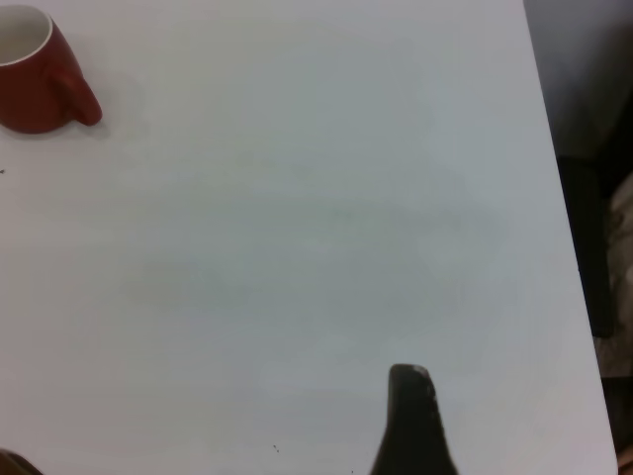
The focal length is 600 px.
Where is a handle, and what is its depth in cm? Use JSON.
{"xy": [73, 86], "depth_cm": 52.7}
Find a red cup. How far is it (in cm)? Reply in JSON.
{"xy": [45, 89], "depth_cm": 52.7}
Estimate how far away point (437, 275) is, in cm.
51.6
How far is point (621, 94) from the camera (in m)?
1.027
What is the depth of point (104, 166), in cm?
55.9
